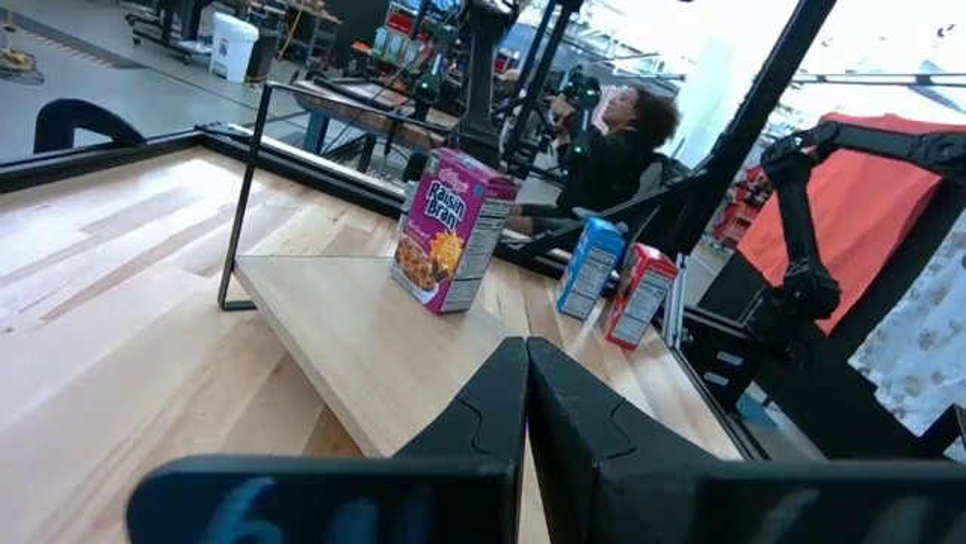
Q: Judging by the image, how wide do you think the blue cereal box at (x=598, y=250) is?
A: Looks like 52 mm.
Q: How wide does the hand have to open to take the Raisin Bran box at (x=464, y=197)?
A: It measures about 82 mm.
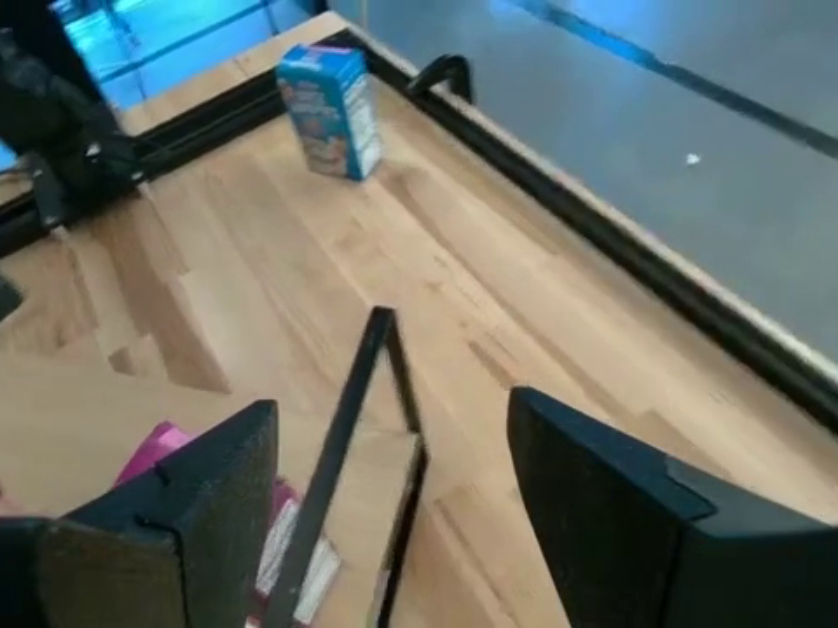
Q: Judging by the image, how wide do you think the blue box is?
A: Looks like 81 mm.
